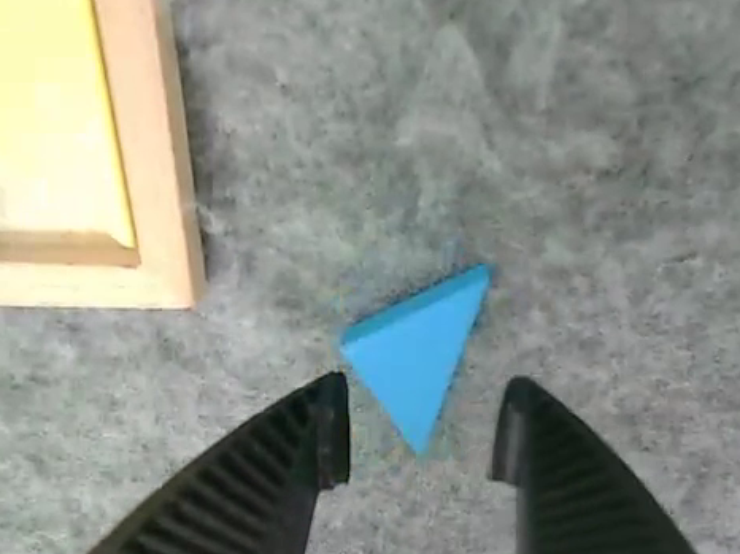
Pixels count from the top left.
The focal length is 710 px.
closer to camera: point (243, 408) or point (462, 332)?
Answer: point (462, 332)
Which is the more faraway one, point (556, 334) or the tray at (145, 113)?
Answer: point (556, 334)
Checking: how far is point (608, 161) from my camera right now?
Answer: 13.3 centimetres
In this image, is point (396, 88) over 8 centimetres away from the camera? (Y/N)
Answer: Y
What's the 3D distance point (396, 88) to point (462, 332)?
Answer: 5.0 centimetres
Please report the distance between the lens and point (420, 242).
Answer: 14.4 centimetres
